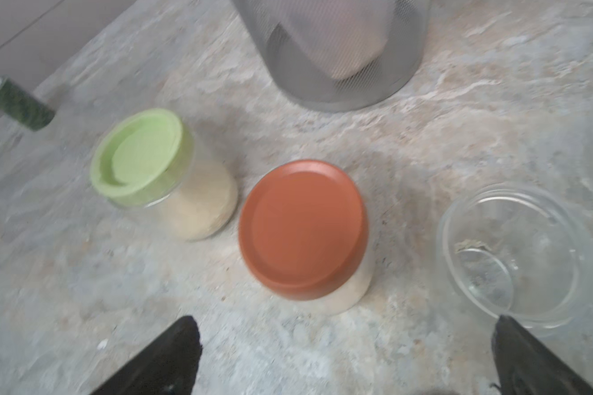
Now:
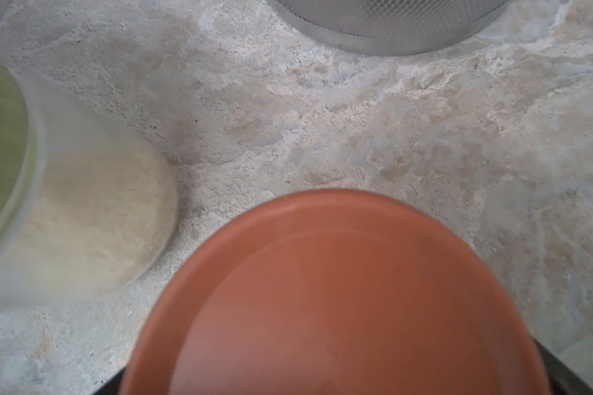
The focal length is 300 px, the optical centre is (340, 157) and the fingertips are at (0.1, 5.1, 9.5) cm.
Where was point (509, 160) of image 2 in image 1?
[414, 154]
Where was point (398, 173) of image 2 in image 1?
[354, 168]
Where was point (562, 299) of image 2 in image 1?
[445, 220]
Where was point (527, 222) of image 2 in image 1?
[425, 184]
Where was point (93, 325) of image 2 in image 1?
[193, 260]
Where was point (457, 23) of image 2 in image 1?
[380, 89]
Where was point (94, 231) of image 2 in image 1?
[200, 202]
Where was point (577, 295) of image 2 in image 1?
[453, 216]
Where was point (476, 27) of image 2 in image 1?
[392, 90]
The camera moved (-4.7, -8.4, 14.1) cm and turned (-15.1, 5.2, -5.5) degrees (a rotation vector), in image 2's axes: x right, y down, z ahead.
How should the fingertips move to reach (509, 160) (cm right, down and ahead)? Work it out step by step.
Match in image 1: (414, 154)
Lens distortion: small
With the camera's turn undone = (414, 154) rotated by (15.1, -5.2, 5.5) degrees = (391, 80)
Parallax in x = 391 - 509 = -118 px
Pixels from centre = 391 - 340 = 51 px
Depth = (focal length * move right - pixels from centre * move ahead) / parallax = (300 * (-4.7) - 51 * 14.1) / (-118) = (-1410 - 719.1) / (-118) = -2129.1 / (-118) = 18.0 cm
Right of the camera = (x - centre x) * depth / focal length = (509 - 340) * 18.0 / 300 = 10.1 cm
Down from the camera = (y - centre y) * depth / focal length = (160 - 157) * 18.0 / 300 = 0.2 cm
Offset = (right, down, depth) - fingertips = (10.1, 0.2, 18.0) - (0.1, 5.1, 9.5) = (10.0, -4.9, 8.5) cm
Between the fingers? no
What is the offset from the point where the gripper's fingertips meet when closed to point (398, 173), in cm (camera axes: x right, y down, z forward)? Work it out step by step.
Match in image 1: (354, 168)
Lens distortion: small
With the camera's turn undone = (354, 168) rotated by (15.1, -5.2, 5.5) degrees = (329, 88)
Parallax in y = 88 - 173 = -85 px
Pixels from centre = 88 - 157 = -69 px
Depth = (focal length * move down - pixels from centre * move ahead) / parallax = (300 * (-8.4) - (-69) * 14.1) / (-85) = (-2520 - (-972.9)) / (-85) = -1547.1 / (-85) = 18.2 cm
Right of the camera = (x - centre x) * depth / focal length = (398 - 340) * 18.2 / 300 = 3.5 cm
Down from the camera = (y - centre y) * depth / focal length = (173 - 157) * 18.2 / 300 = 1.0 cm
Offset = (right, down, depth) - fingertips = (3.5, 1.0, 18.2) - (0.1, 5.1, 9.5) = (3.4, -4.1, 8.7) cm
Between the fingers? no
